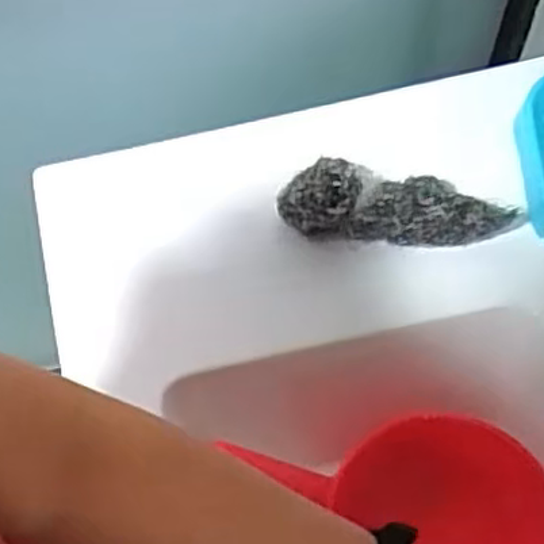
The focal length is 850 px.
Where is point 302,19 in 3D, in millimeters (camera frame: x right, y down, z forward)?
(25, -208, 721)

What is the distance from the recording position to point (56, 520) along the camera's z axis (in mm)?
370

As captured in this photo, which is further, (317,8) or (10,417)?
(317,8)

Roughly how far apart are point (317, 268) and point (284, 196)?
73mm

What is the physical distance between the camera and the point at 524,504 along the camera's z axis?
64.0 centimetres

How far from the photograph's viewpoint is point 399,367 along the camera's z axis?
0.660m

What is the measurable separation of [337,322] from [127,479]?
358 mm

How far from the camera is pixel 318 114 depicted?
73.7cm

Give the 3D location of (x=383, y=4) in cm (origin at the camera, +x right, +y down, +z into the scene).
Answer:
(9.3, -22.4, 73.7)

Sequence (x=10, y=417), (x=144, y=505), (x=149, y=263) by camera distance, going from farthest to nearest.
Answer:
1. (x=149, y=263)
2. (x=144, y=505)
3. (x=10, y=417)

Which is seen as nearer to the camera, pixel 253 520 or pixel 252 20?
pixel 253 520

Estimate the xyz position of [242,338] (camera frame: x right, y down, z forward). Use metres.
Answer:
(-0.025, 0.058, 0.733)

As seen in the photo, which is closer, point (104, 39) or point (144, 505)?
point (144, 505)

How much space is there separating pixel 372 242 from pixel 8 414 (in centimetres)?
41.2

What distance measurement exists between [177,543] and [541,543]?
339 millimetres

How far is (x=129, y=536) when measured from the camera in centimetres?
39.0

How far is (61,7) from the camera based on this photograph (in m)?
0.664

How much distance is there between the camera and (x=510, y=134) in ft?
2.410

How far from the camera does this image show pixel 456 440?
0.659 m

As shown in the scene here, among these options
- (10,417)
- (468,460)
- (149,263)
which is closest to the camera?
(10,417)

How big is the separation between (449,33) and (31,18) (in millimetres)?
360

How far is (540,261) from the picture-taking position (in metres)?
0.676

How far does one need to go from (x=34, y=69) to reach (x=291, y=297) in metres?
0.282
